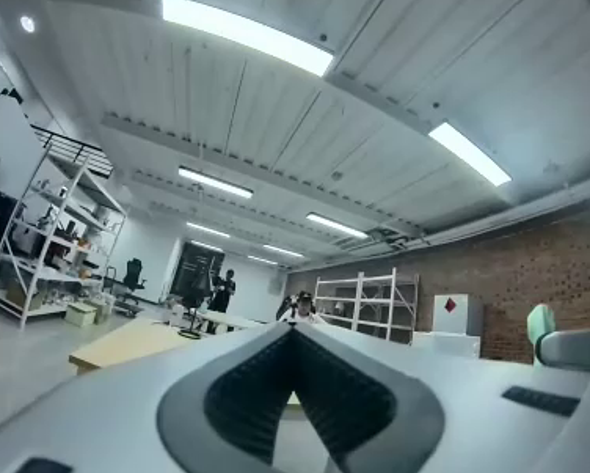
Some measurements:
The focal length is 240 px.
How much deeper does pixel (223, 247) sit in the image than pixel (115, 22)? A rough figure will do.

Approximately 468 centimetres

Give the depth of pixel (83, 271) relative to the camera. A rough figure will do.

Approximately 288 centimetres

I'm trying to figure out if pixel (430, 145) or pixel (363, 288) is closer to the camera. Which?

Pixel (430, 145)

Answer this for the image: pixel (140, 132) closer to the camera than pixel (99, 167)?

Yes

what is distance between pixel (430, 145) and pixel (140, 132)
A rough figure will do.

Approximately 376 centimetres

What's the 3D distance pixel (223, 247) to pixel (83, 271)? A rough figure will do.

Approximately 344 centimetres

